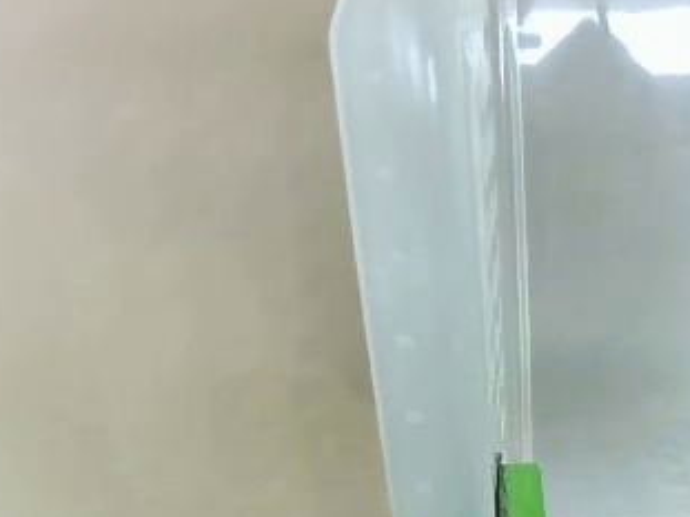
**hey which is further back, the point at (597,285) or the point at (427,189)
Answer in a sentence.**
I'd go with the point at (597,285).

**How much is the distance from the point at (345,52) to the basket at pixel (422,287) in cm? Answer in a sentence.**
It's about 2.7cm.

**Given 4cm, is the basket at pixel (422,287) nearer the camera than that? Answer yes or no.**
No.

